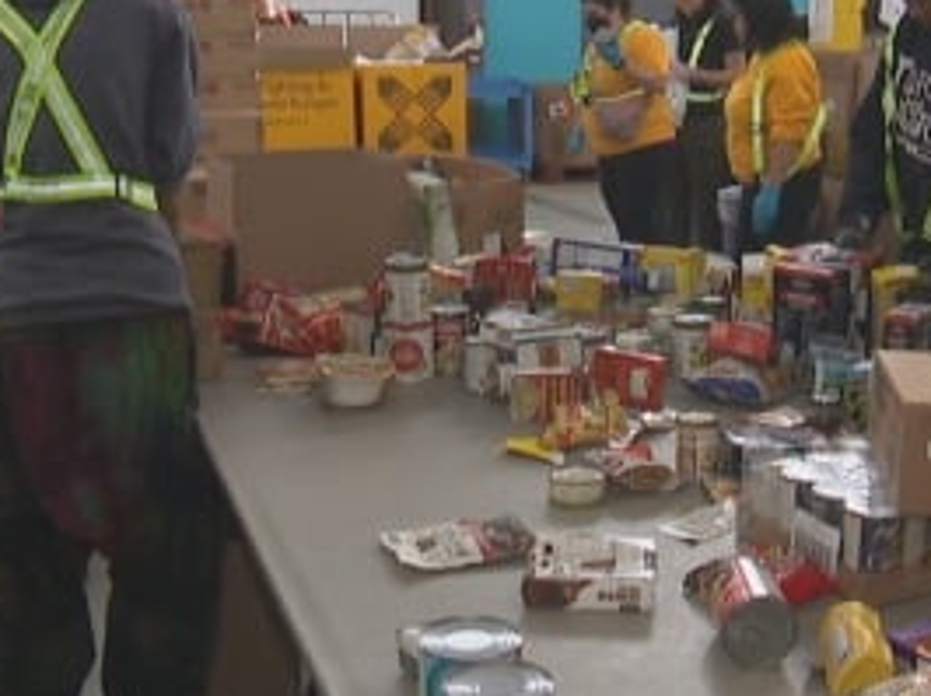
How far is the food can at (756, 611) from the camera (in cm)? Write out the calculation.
Edge pixels: (750, 554), (751, 669)
Actual span ≈ 11.9 cm
Apparent span = √((751 − 750)² + (669 − 554)²) = 115 px
Focal length ≈ 1370 px
Distance = focal length × actual span / apparent span = 1370 × 11.9 / 115 = 141.8 cm
